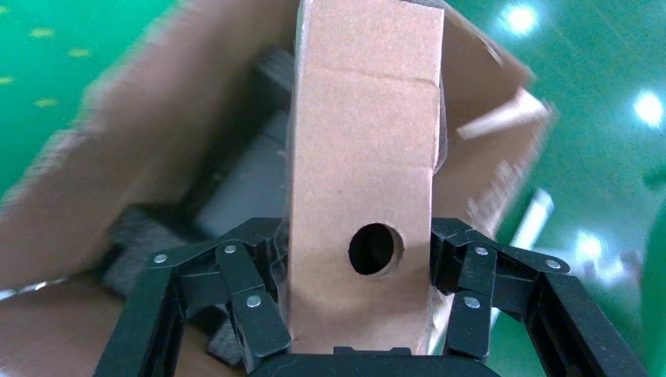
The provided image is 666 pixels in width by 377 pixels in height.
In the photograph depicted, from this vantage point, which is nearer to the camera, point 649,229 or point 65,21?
point 65,21

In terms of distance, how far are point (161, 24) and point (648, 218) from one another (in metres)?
0.777

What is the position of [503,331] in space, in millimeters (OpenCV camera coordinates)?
(245, 202, 494)

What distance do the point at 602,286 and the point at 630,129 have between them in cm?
25.7

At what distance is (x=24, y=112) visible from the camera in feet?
1.270

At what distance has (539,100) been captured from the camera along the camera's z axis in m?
0.518

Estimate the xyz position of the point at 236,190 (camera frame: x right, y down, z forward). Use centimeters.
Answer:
(-12.4, -0.2, 43.0)

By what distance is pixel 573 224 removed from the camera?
0.529 meters

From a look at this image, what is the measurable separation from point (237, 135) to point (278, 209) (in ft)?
0.347

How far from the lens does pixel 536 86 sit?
518 millimetres

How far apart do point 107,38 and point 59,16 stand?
5.4 centimetres

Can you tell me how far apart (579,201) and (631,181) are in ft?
0.336

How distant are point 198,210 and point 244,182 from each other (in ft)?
0.216

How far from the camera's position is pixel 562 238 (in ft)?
1.718

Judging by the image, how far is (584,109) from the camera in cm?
53.4

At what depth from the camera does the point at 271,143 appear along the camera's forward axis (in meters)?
0.438

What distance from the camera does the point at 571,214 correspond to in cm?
52.8

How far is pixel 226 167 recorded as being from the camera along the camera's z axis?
1.403 ft

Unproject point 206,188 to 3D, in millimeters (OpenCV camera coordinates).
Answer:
(-159, -4, 423)
